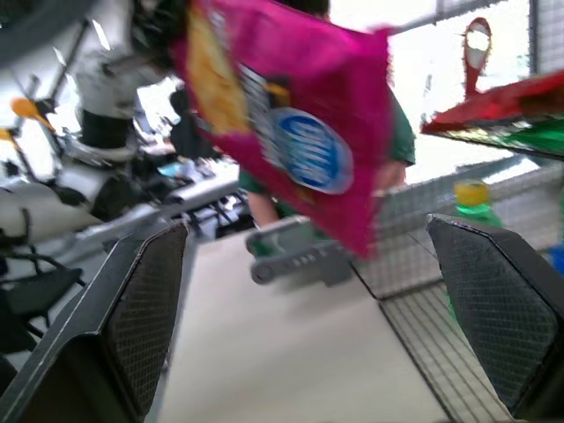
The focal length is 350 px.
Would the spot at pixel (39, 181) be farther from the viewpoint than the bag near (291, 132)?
yes
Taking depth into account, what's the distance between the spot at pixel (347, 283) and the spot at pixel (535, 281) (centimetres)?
44.3 cm
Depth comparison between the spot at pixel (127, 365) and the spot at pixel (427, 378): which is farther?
the spot at pixel (427, 378)
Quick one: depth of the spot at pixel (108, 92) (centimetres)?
32.6 cm
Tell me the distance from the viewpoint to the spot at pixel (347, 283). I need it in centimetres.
49.3 cm
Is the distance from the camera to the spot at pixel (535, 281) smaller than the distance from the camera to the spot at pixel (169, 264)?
yes
